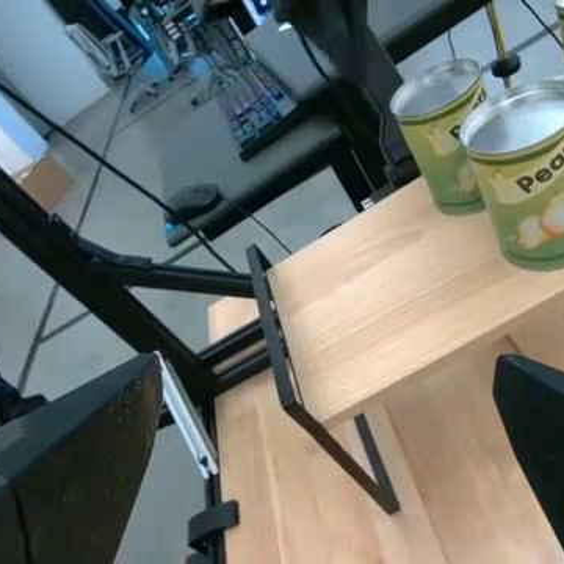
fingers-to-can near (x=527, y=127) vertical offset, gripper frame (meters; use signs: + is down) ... -0.039
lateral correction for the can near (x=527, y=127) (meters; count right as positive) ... 0.123
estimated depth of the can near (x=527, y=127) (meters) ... 0.283
